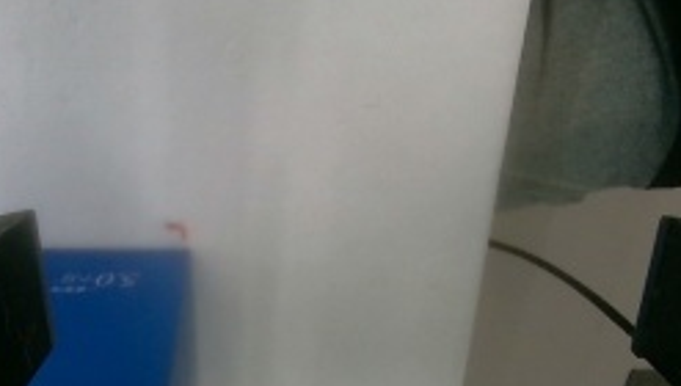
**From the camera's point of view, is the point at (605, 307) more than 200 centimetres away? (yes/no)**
No

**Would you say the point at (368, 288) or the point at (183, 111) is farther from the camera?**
point at (368, 288)

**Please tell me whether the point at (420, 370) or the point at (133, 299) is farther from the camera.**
point at (420, 370)

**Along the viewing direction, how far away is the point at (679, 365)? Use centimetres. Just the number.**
8.9

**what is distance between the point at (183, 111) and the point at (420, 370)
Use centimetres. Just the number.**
17.9

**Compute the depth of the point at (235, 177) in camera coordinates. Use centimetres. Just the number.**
25.8

